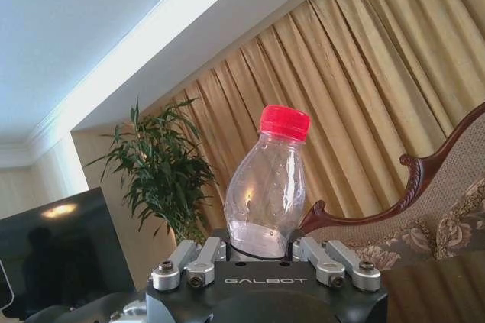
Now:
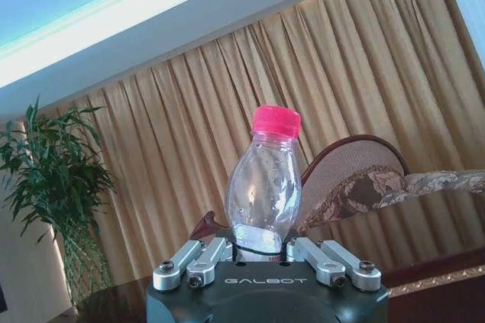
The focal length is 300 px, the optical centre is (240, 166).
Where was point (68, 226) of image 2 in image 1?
[177, 220]
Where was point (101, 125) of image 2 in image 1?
[199, 116]
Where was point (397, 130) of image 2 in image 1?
out of view
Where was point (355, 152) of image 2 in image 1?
out of view
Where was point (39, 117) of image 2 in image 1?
[144, 117]
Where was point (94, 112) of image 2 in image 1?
[191, 104]
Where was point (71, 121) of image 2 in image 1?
[169, 117]
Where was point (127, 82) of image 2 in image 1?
[219, 69]
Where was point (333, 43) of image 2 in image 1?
out of view
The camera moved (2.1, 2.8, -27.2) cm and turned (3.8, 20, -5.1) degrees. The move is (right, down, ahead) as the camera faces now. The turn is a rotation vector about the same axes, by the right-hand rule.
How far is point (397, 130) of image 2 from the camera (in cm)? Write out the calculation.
Match in image 1: out of view, so can't triangulate
Depth by eye ≈ 246.7 cm
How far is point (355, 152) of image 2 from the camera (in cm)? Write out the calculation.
Match in image 1: out of view, so can't triangulate
Depth by eye ≈ 196.1 cm
